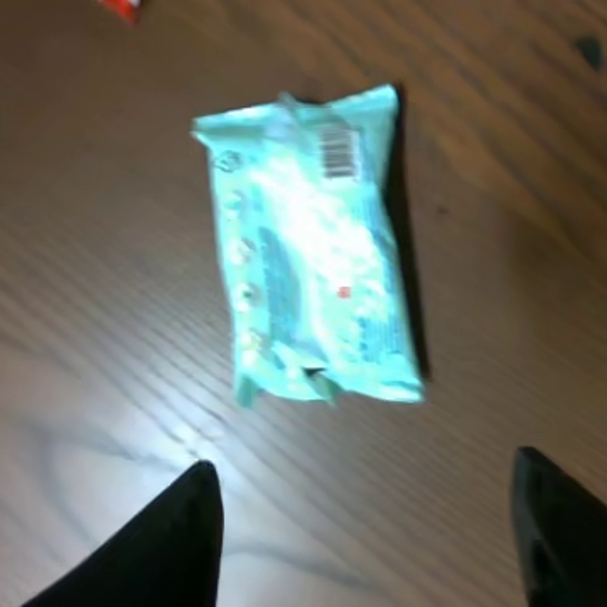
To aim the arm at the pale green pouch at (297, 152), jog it 0.02 m left and 0.03 m up.
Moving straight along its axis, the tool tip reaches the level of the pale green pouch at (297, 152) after 0.15 m.
